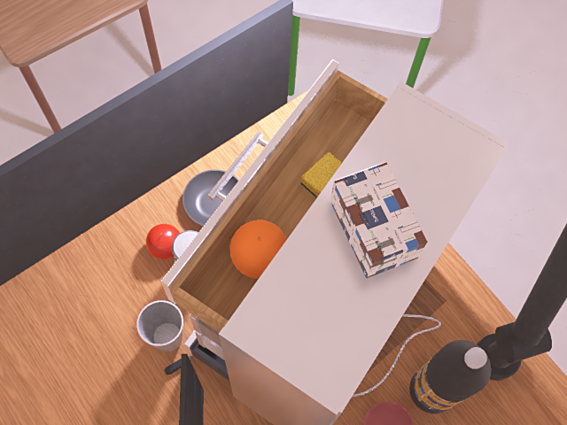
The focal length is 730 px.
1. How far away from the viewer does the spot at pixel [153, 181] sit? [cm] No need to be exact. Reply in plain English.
From the lens, the spot at pixel [153, 181] is about 173 centimetres away.
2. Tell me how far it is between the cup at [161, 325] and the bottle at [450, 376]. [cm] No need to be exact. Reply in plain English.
The cup at [161, 325] and the bottle at [450, 376] are 57 centimetres apart.
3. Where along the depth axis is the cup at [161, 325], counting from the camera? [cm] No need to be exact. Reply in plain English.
The z-distance from the camera to the cup at [161, 325] is 142 centimetres.
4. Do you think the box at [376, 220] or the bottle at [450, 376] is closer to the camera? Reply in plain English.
Comparing how far the box at [376, 220] and the bottle at [450, 376] are from the camera, the nearer is the box.
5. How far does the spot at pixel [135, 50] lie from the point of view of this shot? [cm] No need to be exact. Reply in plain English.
The spot at pixel [135, 50] is at a depth of 254 centimetres.
